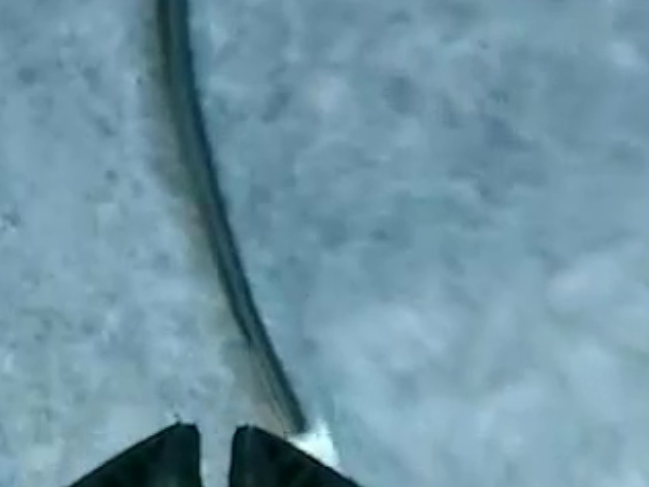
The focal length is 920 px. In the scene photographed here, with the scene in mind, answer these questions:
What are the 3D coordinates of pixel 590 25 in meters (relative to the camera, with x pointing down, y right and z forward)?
(-0.025, 0.031, 0.110)

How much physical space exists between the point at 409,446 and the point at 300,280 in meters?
0.03

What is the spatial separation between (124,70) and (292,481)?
5.6 cm

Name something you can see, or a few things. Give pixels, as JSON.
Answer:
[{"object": "thin black cord", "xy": [194, 126]}]

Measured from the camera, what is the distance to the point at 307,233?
0.13 metres

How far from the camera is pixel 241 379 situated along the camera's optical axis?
14.2cm

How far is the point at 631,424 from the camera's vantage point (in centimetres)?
13.7

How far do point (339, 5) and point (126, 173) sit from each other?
0.123ft

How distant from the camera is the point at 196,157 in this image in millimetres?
123

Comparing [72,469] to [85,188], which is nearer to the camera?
[85,188]

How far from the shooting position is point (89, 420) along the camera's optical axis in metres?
0.15

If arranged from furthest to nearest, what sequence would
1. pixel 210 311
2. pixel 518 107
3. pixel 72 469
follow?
pixel 72 469, pixel 210 311, pixel 518 107

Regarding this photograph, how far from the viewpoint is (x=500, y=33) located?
11.1cm

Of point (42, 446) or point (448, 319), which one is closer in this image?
point (448, 319)

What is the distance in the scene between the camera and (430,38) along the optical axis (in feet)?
0.37

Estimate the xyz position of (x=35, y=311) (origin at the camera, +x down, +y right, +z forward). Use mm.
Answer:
(10, -44, 140)

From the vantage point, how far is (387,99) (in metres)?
0.12

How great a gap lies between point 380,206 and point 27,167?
49 mm
